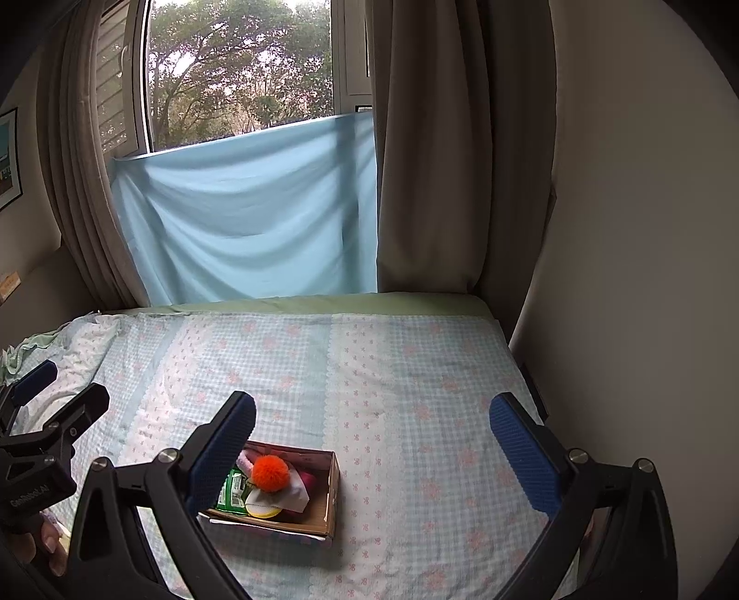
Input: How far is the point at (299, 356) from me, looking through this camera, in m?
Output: ~0.789 metres
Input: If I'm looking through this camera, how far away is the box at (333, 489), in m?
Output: ~0.432 metres
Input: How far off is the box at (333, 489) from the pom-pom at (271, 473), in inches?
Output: ~4.5 inches
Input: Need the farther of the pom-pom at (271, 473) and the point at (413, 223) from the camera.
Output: the point at (413, 223)
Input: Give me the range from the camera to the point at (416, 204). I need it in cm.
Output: ~80.4 centimetres
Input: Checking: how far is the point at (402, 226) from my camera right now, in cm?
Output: ~85.3 centimetres
